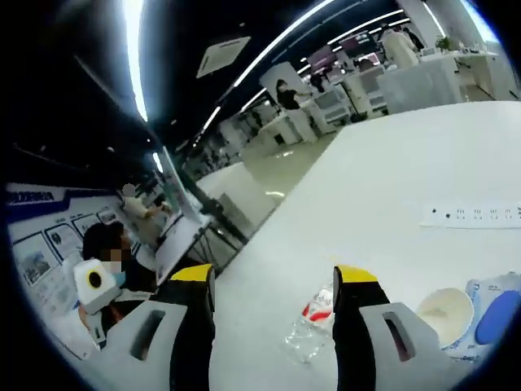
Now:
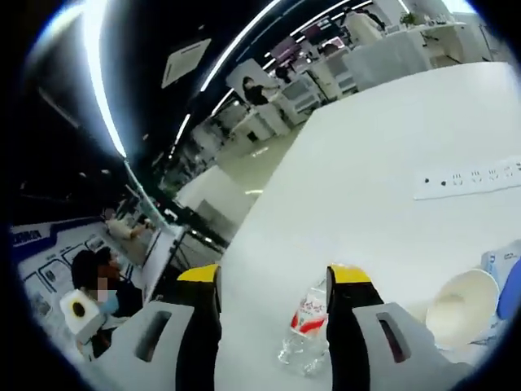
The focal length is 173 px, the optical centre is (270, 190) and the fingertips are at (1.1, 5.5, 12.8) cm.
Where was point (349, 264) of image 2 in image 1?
[356, 267]
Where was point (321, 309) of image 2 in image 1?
[330, 302]
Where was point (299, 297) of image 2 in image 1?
[311, 292]
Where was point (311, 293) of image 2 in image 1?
[323, 289]
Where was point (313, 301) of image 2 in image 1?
[324, 295]
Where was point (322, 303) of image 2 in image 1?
[332, 297]
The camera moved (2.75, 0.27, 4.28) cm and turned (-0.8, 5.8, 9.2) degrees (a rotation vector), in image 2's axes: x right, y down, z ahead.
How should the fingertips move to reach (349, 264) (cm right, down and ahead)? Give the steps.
Same point in image 1: (356, 267)
Lens distortion: too large to triangulate
Depth by eye ≈ 22.1 cm
Right of the camera ≈ 11.9 cm
Down from the camera ≈ 11.2 cm
Offset = (right, down, depth) - fingertips = (11.9, 11.2, 22.1) - (1.1, 5.5, 12.8) = (10.8, 5.7, 9.3) cm
Between the fingers? no
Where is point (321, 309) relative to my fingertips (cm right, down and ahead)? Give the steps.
Same point in image 1: (330, 302)
Lens distortion: large, but it has little effect on this depth
With the camera's turn undone = (330, 302) rotated by (0.8, -5.8, -9.2) degrees = (327, 286)
Disparity in y = 286 - 309 = -23 px
Pixels from centre = 286 - 190 = 96 px
Depth = (focal length * move down - pixels from centre * move ahead) / disparity = (173 * 0.27 - 96 * 4.28) / (-23) = (46.71 - 410.88) / (-23) = -364.17 / (-23) = 15.8 cm
Right of the camera ≈ 5.9 cm
Down from the camera ≈ 13.8 cm
Offset = (right, down, depth) - fingertips = (5.9, 13.8, 15.8) - (1.1, 5.5, 12.8) = (4.8, 8.3, 3.0) cm
Between the fingers? no
